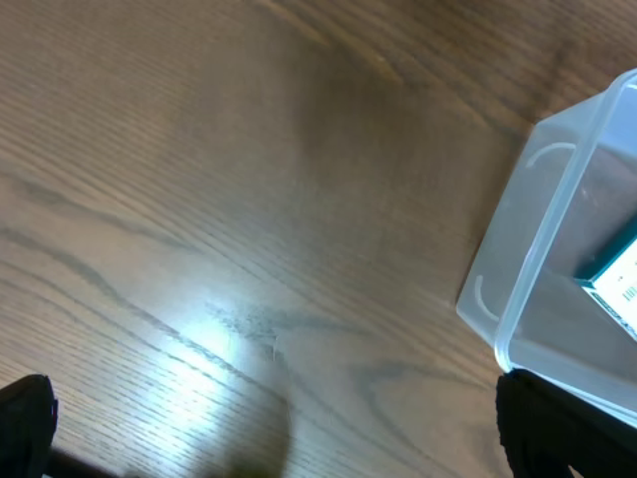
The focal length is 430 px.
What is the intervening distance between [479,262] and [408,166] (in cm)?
9.1

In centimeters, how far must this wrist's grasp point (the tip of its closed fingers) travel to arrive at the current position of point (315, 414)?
27.2

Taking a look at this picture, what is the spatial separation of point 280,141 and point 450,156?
0.129 meters

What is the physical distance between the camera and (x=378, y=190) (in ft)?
1.092

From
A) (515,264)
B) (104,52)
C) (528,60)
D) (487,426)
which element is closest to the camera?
(515,264)

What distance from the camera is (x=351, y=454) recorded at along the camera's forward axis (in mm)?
350

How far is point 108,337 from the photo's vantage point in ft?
1.081

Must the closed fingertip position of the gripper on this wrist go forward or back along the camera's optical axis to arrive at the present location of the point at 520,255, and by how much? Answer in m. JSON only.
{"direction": "forward", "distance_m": 0.175}

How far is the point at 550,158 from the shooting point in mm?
278

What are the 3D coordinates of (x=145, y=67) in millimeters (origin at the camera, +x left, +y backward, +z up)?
(130, -314, 129)

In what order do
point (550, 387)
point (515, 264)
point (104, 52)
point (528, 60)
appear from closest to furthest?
point (550, 387), point (515, 264), point (104, 52), point (528, 60)

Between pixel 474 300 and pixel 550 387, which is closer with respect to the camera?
pixel 550 387

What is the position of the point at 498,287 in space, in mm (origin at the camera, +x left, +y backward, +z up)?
(-118, -292, -32)

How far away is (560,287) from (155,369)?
12.80 inches

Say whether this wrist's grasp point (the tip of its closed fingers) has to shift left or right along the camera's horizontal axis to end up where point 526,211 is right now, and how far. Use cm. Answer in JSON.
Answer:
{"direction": "right", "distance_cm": 14.0}

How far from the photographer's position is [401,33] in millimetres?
324

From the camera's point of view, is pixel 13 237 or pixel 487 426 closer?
pixel 13 237

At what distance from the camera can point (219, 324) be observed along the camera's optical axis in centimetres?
33.4

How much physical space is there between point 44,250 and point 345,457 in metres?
0.290

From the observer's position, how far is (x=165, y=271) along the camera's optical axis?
1.075 feet

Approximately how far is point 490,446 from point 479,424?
21 mm

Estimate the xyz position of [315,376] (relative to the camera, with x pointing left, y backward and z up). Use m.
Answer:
(0.003, -0.342, -0.109)

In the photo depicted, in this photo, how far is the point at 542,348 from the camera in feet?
1.152

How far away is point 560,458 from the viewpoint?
80 mm

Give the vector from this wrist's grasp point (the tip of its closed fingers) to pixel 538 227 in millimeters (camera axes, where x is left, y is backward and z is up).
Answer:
(-133, -161, 40)

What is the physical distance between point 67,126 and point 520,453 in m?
0.347

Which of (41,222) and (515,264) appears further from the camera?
(41,222)
